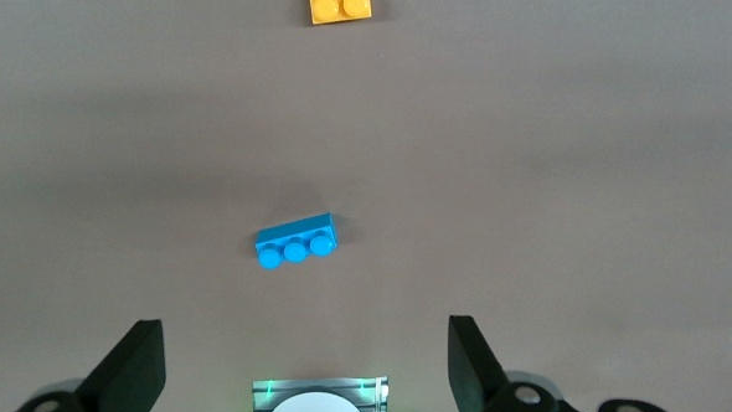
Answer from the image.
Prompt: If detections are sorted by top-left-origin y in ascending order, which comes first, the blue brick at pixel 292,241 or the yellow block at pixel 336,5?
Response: the yellow block

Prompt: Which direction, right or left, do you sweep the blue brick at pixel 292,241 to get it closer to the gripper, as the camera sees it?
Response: right

